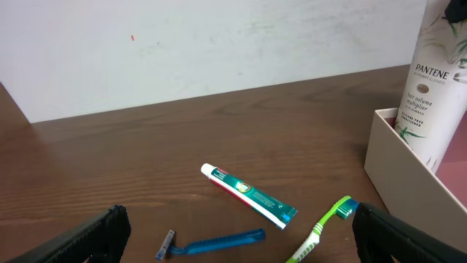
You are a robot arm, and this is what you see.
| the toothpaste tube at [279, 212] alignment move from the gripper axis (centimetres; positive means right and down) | 5.2, 13.2 |
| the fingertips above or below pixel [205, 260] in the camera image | above |
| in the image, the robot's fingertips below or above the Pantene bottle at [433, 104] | below |
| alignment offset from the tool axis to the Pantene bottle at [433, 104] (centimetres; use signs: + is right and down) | 17.9, -0.1 |
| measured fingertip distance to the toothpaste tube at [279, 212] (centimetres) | 19.6 |
